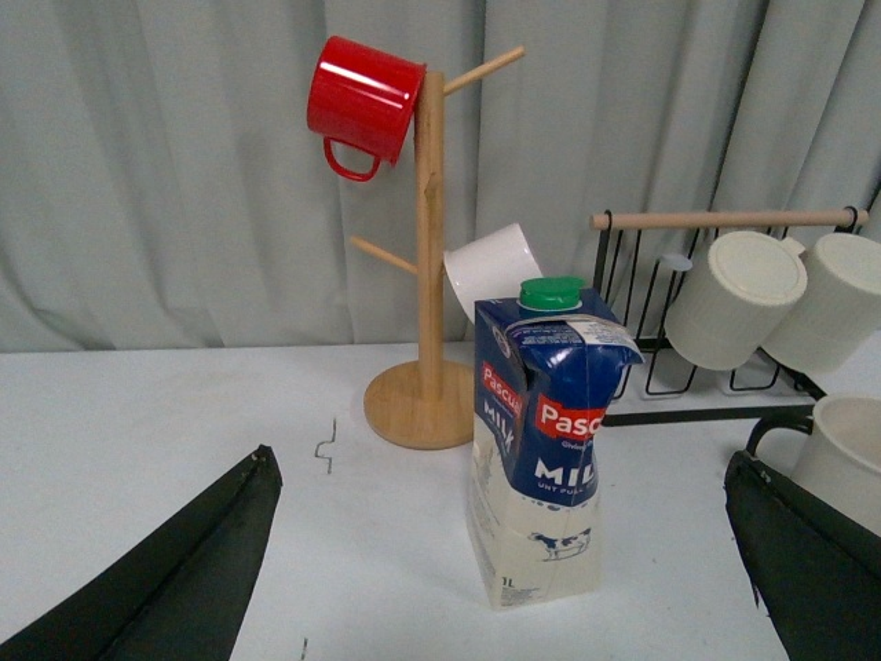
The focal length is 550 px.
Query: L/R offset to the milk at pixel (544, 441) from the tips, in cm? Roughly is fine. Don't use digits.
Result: four centimetres to the right
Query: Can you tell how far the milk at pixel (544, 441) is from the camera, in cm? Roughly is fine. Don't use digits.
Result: twenty-six centimetres
